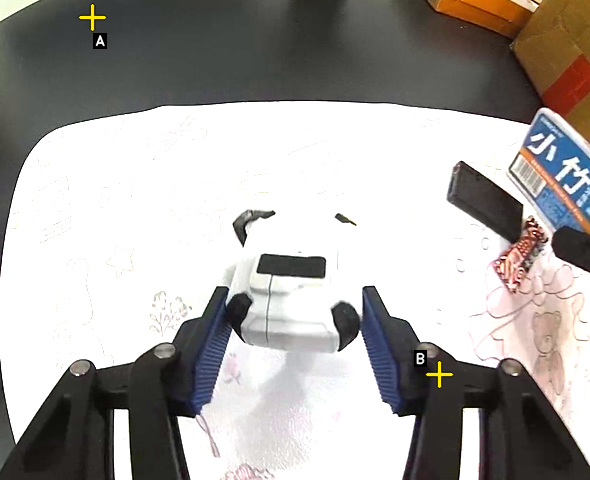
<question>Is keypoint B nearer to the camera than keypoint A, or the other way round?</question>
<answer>Keypoint B</answer>
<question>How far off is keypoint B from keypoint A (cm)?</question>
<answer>41 cm</answer>
